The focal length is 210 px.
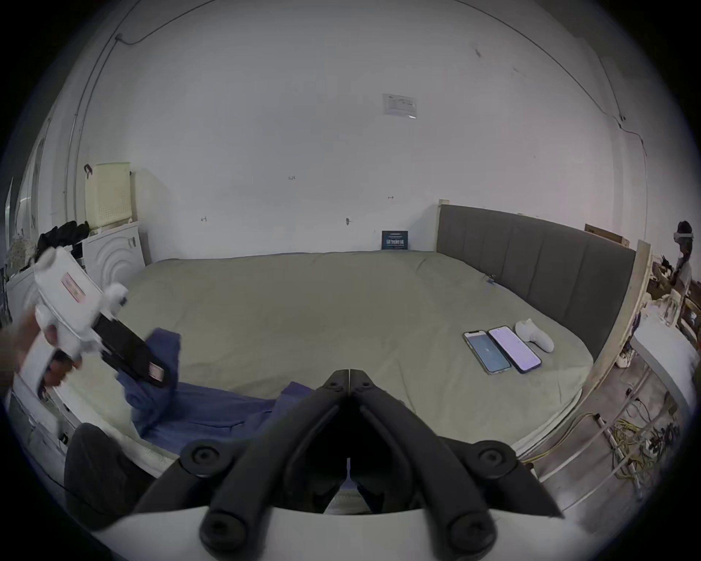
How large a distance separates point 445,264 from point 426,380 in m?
0.715

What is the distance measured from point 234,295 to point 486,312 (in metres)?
0.835

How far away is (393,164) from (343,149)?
0.320 metres

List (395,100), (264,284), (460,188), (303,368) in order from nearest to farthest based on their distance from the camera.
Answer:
(303,368) → (264,284) → (395,100) → (460,188)

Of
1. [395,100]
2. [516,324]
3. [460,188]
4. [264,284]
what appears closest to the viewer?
[516,324]

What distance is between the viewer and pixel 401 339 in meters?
0.472

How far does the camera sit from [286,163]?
109.5 cm

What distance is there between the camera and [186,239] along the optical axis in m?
1.175

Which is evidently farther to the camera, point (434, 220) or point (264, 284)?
point (434, 220)

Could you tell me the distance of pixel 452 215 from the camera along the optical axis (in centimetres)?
104.7

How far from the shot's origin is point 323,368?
38.9cm

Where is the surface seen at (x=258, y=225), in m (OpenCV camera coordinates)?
(-0.580, -0.346, 1.212)

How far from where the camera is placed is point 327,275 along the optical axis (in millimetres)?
858

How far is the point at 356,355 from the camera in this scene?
424 millimetres

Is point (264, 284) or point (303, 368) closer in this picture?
point (303, 368)

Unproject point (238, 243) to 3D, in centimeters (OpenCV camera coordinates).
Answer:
(-74.1, -24.6, 123.3)

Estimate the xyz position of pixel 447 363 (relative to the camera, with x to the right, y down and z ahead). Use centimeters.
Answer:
(20.6, 17.6, 39.1)

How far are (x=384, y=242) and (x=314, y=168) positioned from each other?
25.32 inches

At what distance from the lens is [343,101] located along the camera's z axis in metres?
0.975

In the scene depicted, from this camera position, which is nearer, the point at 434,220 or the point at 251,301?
the point at 251,301

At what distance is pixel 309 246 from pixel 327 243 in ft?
0.379

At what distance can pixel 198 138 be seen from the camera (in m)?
0.926

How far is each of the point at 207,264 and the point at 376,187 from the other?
1.134 meters
